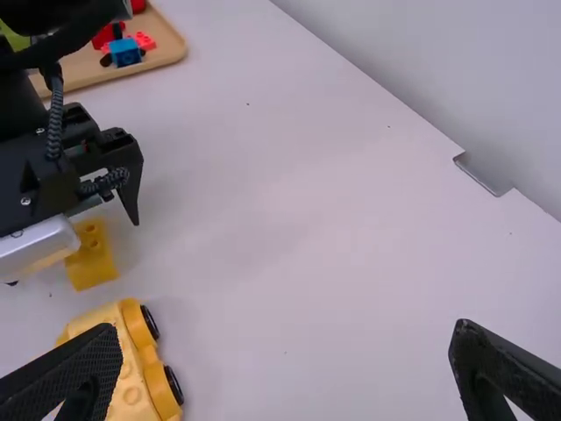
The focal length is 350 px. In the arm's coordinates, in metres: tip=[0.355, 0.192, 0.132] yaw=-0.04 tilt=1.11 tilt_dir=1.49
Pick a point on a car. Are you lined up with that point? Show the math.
Car: at (132, 373)
Going straight down, the gripper lands at: (265, 420)
Error right in the picture ~ -0.082 m
Error up in the picture ~ 0.020 m
Picture right, in the arm's axes = (cos(yaw), sin(yaw)) = (cos(-0.04), sin(-0.04)) = (0.999, -0.040)
Picture up, in the arm's axes = (-sin(yaw), cos(yaw)) = (0.040, 0.999)
Move = error right * picture right + error up * picture up = -0.082 * (0.999, -0.040) + 0.020 * (0.040, 0.999) = (-0.081, 0.023) m
Target = tip + move = (0.355, 0.192) + (-0.081, 0.023) = (0.274, 0.215) m
Distance to move = sqrt((-0.081)**2 + 0.023**2) = 0.084 m
Lined up (within 0.02 m)? 0.084 >= 0.02, so no
